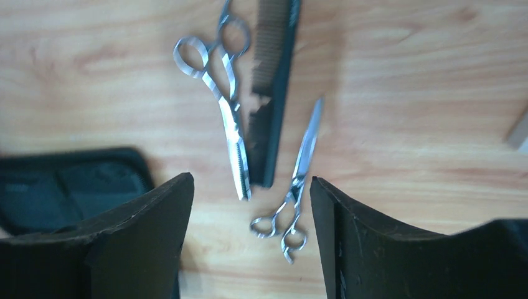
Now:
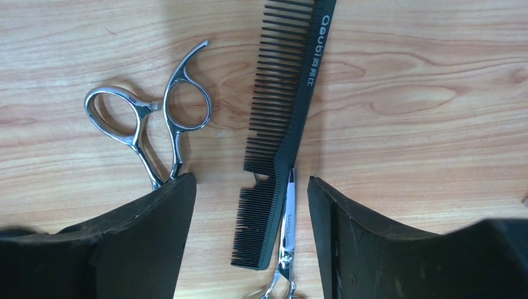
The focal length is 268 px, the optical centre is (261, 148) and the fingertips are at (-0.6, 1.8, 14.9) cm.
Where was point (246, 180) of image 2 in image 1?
[253, 105]
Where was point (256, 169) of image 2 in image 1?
[261, 92]
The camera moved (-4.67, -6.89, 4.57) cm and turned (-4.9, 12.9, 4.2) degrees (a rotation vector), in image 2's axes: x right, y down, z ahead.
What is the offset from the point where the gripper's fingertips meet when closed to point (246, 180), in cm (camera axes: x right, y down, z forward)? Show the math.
Same point in image 1: (253, 105)
Lens distortion: small
Corrected for the turn = (253, 105) rotated by (4.9, -12.9, -4.2) degrees = (186, 82)
Parallax in y = 82 − 180 = -98 px
Pixels from centre = 82 − 148 = -66 px
Depth = (focal length × move down − pixels from centre × move ahead) / parallax = (268 × (-6.89) − (-66) × 4.57) / (-98) = (-1846.52 − (-301.62)) / (-98) = -1544.9 / (-98) = 15.8 cm
Right of the camera = (x − centre x) × depth / focal length = (246 − 261) × 15.8 / 268 = -0.9 cm
Down from the camera = (y − centre y) × depth / focal length = (180 − 148) × 15.8 / 268 = 1.9 cm
From the fingertips = (right, down, depth) − fingertips = (-0.9, 1.9, 15.8) − (-0.6, 1.8, 14.9) = (-0.3, 0.1, 0.9) cm
Between the fingers? yes
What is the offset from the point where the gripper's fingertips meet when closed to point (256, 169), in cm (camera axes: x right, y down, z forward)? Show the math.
Same point in image 1: (261, 92)
Lens distortion: small
Corrected for the turn = (261, 92) rotated by (4.9, -12.9, -4.2) degrees = (194, 68)
Parallax in y = 68 − 169 = -101 px
Pixels from centre = 68 − 148 = -80 px
Depth = (focal length × move down − pixels from centre × move ahead) / parallax = (268 × (-6.89) − (-80) × 4.57) / (-101) = (-1846.52 − (-365.6)) / (-101) = -1480.92 / (-101) = 14.7 cm
Right of the camera = (x − centre x) × depth / focal length = (256 − 261) × 14.7 / 268 = -0.3 cm
Down from the camera = (y − centre y) × depth / focal length = (169 − 148) × 14.7 / 268 = 1.2 cm
From the fingertips = (right, down, depth) − fingertips = (-0.3, 1.2, 14.7) − (-0.6, 1.8, 14.9) = (0.3, -0.6, -0.2) cm
Between the fingers? yes
